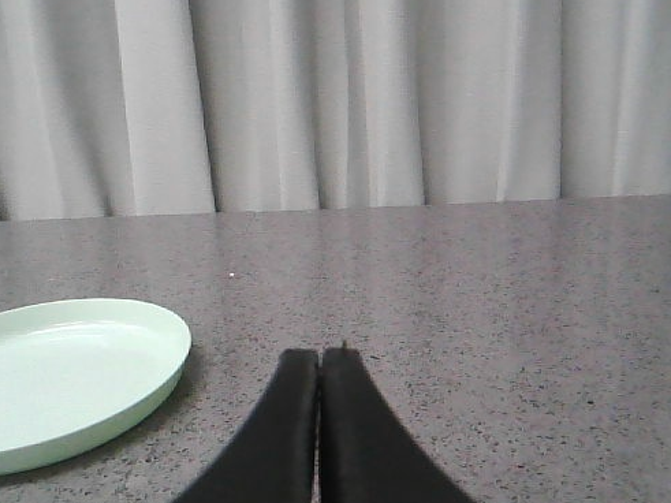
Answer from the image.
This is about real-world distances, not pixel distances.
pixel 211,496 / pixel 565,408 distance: 329 mm.
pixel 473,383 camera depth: 390 mm.
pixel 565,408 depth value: 367 mm.
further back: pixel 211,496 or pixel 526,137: Pixel 526,137.
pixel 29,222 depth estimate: 723 mm.
